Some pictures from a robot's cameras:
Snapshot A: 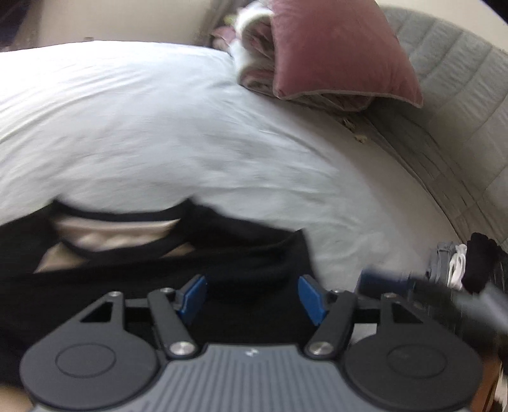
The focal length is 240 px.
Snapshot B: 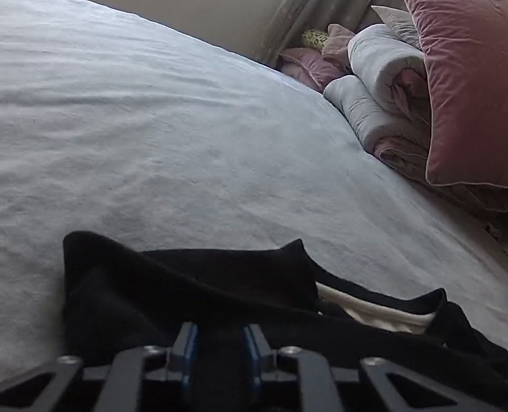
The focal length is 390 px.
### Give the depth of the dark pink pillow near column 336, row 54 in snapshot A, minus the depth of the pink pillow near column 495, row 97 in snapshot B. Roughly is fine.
-184 mm.

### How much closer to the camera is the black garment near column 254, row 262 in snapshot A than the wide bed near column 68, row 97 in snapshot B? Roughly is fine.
82 mm.

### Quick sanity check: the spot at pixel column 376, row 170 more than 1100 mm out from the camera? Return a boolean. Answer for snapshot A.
False

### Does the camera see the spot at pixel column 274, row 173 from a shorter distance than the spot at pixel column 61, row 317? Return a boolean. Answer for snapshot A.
False

